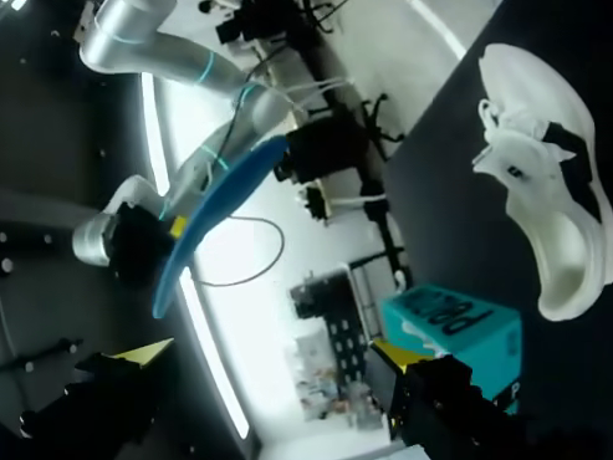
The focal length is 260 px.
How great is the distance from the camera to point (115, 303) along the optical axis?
227.4 centimetres

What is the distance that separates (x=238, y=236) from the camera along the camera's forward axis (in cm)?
315.1

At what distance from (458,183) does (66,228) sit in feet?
8.677

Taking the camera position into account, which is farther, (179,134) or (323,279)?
(179,134)

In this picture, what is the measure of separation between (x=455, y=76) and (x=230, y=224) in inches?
121.60

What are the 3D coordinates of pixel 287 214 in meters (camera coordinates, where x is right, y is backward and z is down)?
(-0.222, -3.154, -0.187)

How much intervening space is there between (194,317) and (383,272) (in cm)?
228.4

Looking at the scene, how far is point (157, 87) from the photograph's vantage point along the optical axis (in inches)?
132.21

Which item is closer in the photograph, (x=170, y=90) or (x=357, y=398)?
(x=357, y=398)

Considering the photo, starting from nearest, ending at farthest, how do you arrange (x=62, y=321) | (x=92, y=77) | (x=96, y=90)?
(x=62, y=321), (x=92, y=77), (x=96, y=90)

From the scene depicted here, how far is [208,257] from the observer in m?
3.146

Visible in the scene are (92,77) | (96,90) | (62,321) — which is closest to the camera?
(62,321)

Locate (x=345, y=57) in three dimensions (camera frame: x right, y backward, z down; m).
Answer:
(0.457, -2.320, -1.808)

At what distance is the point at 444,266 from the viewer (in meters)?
0.576

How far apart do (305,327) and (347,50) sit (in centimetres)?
315.1

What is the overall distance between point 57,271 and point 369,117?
10.605 ft

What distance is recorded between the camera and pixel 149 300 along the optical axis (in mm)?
2868

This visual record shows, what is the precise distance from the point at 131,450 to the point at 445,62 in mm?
3987

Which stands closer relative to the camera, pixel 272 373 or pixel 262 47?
pixel 262 47

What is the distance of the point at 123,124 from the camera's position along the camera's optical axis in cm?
295.8

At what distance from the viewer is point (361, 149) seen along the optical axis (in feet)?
6.934

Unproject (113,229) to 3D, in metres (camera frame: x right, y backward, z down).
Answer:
(-0.289, -0.320, -0.006)

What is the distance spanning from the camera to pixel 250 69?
130.64 inches
